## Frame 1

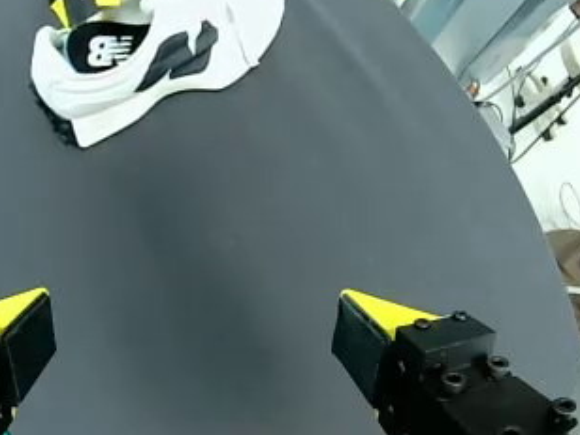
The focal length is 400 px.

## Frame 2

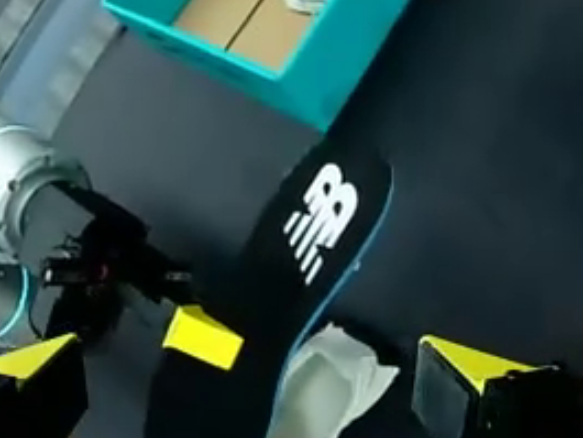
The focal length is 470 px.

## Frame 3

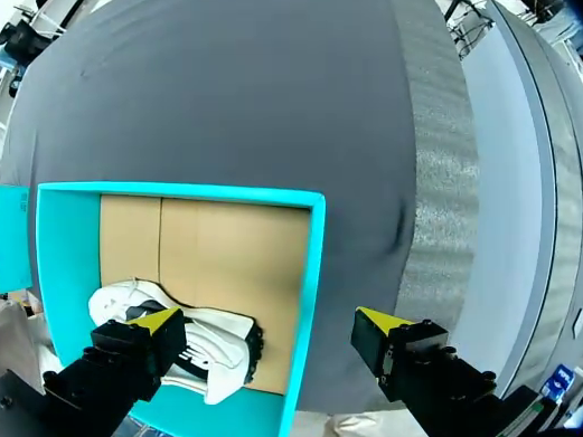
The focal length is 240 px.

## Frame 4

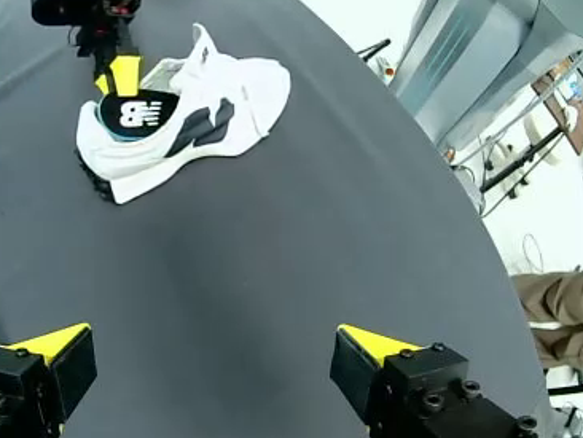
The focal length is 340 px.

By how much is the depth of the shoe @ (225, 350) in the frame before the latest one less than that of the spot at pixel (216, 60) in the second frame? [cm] 27.1 cm
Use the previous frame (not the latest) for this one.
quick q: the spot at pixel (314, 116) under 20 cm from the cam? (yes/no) no
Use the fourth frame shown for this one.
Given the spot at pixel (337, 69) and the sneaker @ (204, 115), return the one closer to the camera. the sneaker @ (204, 115)
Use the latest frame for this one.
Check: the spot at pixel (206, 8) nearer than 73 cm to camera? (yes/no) yes
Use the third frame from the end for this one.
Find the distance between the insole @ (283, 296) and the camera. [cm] around 24.3 cm
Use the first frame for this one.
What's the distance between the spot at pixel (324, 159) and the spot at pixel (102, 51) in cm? around 24.4 cm
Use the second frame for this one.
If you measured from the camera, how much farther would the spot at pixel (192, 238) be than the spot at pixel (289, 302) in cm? around 35.7 cm
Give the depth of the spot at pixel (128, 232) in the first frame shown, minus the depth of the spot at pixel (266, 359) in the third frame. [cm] 4.9 cm
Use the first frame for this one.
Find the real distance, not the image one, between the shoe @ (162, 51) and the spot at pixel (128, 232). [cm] around 16.6 cm
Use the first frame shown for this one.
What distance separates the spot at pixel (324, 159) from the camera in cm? around 41.3 cm
